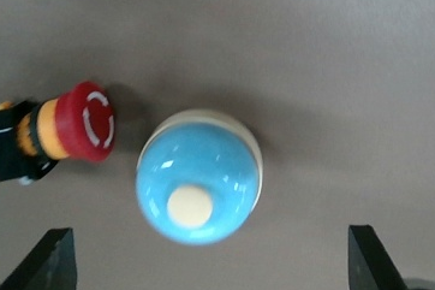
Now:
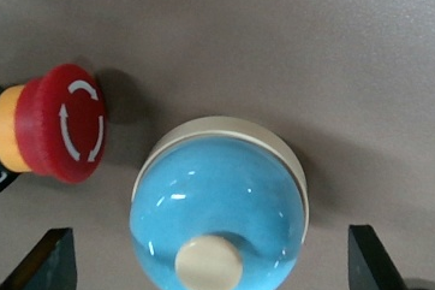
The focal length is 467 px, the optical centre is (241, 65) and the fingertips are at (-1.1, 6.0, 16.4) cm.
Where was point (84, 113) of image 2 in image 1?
[100, 114]
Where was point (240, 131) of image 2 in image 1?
[212, 117]
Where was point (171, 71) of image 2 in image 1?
[159, 80]
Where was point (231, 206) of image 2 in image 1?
[204, 168]
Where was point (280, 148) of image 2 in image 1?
[239, 128]
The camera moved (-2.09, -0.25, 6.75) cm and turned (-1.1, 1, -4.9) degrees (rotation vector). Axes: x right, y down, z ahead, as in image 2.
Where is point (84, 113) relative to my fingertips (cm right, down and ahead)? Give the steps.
Same point in image 1: (100, 114)
Lens distortion: small
Corrected for the turn = (100, 114) rotated by (1.1, -1, 4.9) degrees = (88, 93)
Disparity in y = 93 − 113 = -20 px
Pixels from centre = 93 − 65 = 28 px
Depth = (focal length × move down − pixels from centre × move ahead) / disparity = (467 × (-0.25) − 28 × 6.75) / (-20) = (-116.75 − 189) / (-20) = -305.75 / (-20) = 15.3 cm
Right of the camera = (x − centre x) × depth / focal length = (84 − 241) × 15.3 / 467 = -5.1 cm
Down from the camera = (y − centre y) × depth / focal length = (113 − 65) × 15.3 / 467 = 1.6 cm
Offset = (right, down, depth) − fingertips = (-5.1, 1.6, 15.3) − (-1.1, 6.0, 16.4) = (-4.0, -4.4, -1.1) cm
Between the fingers? no
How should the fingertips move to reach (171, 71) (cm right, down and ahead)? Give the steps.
Same point in image 1: (159, 80)
Lens distortion: small
Corrected for the turn = (159, 80) rotated by (1.1, -1, 4.9) degrees = (150, 64)
Disparity in x = 150 − 171 = -21 px
Pixels from centre = 150 − 241 = -91 px
Depth = (focal length × move right − pixels from centre × move ahead) / disparity = (467 × (-2.09) − (-91) × 6.75) / (-21) = (-976.03 − (-614.25)) / (-21) = -361.78 / (-21) = 17.2 cm
Right of the camera = (x − centre x) × depth / focal length = (171 − 241) × 17.2 / 467 = -2.6 cm
Down from the camera = (y − centre y) × depth / focal length = (71 − 65) × 17.2 / 467 = 0.2 cm
Offset = (right, down, depth) − fingertips = (-2.6, 0.2, 17.2) − (-1.1, 6.0, 16.4) = (-1.5, -5.8, 0.8) cm
Between the fingers? no
